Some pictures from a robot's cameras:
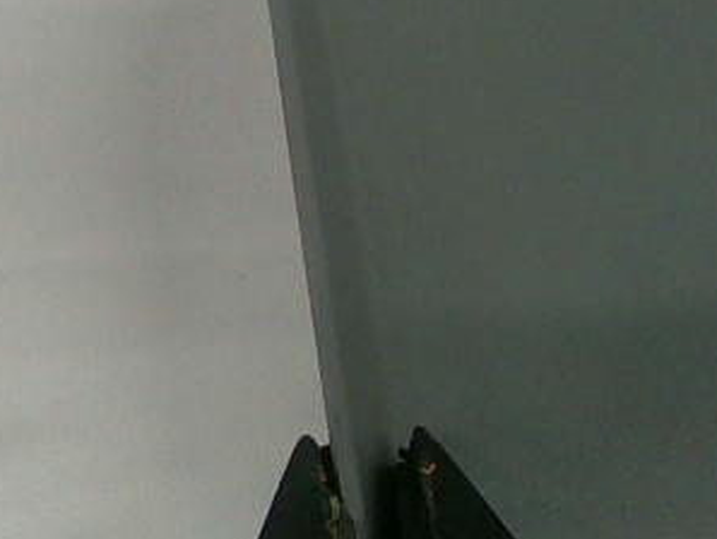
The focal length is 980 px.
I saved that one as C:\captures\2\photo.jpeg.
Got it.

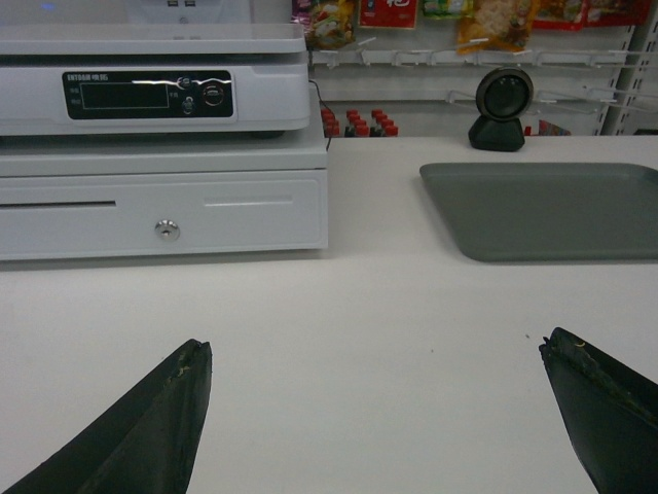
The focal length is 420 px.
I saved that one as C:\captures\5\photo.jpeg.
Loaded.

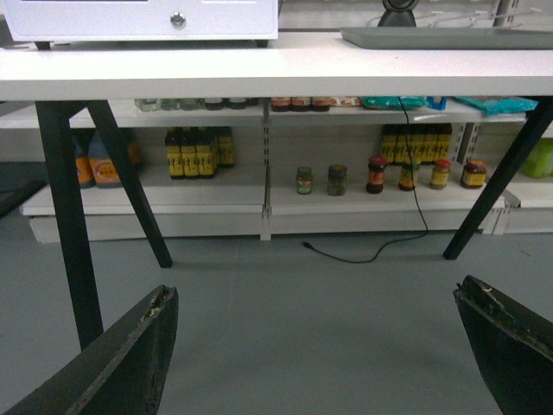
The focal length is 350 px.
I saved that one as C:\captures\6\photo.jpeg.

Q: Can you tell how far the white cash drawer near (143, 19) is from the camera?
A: I'd say 20.6 inches.
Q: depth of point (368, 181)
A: Looks like 53.2 inches.
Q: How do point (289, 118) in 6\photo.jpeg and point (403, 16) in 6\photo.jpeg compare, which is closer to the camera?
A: It looks like point (403, 16) in 6\photo.jpeg is nearer.
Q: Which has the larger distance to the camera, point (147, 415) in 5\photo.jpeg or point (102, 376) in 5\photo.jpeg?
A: Point (102, 376) in 5\photo.jpeg, by depth.
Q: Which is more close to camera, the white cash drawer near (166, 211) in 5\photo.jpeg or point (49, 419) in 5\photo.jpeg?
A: That would be point (49, 419) in 5\photo.jpeg.
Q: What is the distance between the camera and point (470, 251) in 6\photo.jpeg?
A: That's 51.9 inches.
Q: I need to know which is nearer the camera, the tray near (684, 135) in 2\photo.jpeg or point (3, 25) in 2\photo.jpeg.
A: Should be the tray near (684, 135) in 2\photo.jpeg.
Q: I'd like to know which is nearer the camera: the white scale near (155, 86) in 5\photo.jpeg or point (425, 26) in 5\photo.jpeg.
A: It's the white scale near (155, 86) in 5\photo.jpeg.
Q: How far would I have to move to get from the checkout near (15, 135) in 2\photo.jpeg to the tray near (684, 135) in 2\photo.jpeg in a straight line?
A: That's roughly 5.2 inches.
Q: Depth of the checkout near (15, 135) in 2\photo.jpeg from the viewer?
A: It's about 7.7 inches away.
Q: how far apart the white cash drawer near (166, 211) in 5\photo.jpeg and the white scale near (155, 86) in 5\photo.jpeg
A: Around 4.2 inches, point to point.
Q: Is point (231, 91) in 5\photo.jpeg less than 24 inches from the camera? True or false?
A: true
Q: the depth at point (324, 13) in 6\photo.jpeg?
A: That's 52.1 inches.
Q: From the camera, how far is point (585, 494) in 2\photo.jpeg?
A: Maybe 4.2 inches.
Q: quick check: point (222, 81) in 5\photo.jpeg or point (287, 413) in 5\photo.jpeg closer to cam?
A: Point (287, 413) in 5\photo.jpeg is closer.
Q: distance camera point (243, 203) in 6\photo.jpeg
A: I'd say 51.0 inches.
